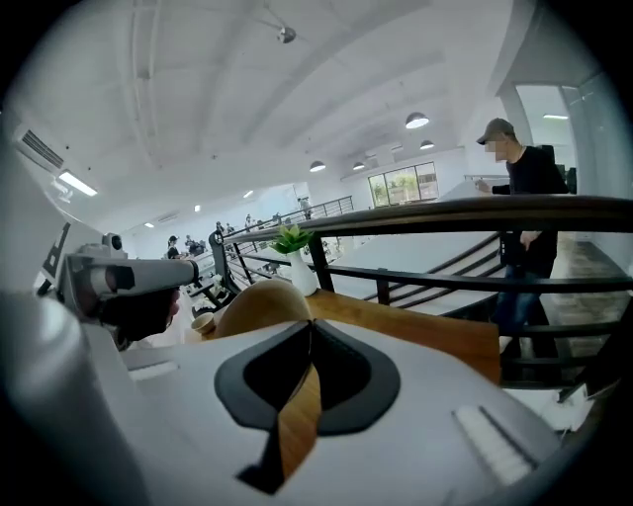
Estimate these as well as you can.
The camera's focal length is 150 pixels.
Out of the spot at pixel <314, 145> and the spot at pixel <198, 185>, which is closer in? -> the spot at pixel <198, 185>
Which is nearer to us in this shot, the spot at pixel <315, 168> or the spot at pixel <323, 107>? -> the spot at pixel <323, 107>
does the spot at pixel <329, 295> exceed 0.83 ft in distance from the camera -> yes
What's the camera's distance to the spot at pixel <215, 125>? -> 8.6 ft
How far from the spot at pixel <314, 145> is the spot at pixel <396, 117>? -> 10.6 ft
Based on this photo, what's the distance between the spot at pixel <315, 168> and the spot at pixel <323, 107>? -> 6.1 ft
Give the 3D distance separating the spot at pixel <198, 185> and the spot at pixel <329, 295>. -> 16.7 ft
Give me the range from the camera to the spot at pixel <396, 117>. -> 12.5 ft
